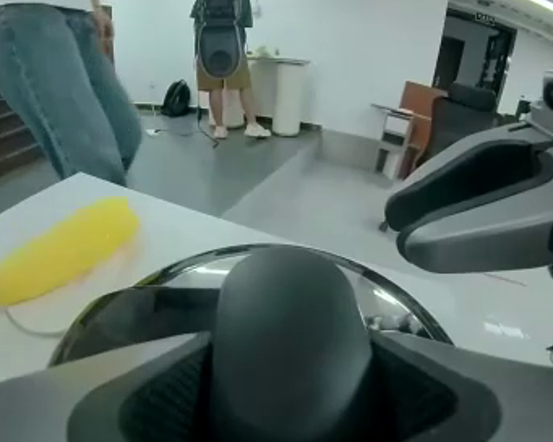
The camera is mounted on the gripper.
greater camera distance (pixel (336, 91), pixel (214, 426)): pixel (336, 91)
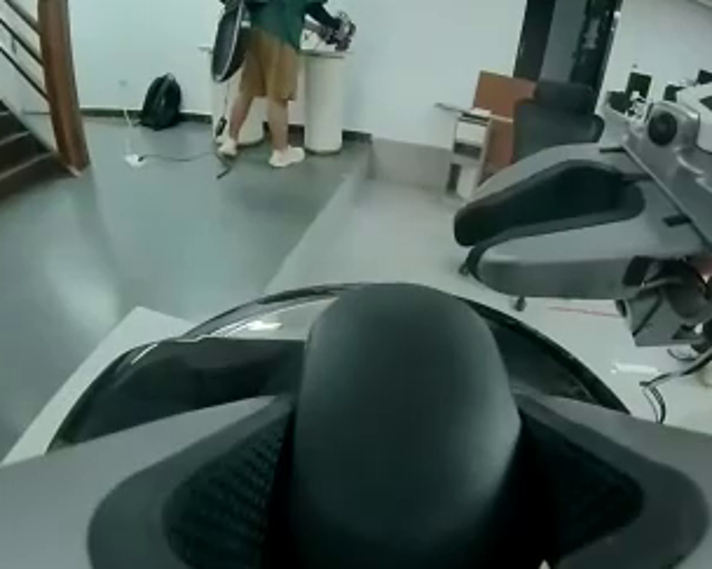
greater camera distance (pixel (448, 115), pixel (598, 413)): pixel (448, 115)
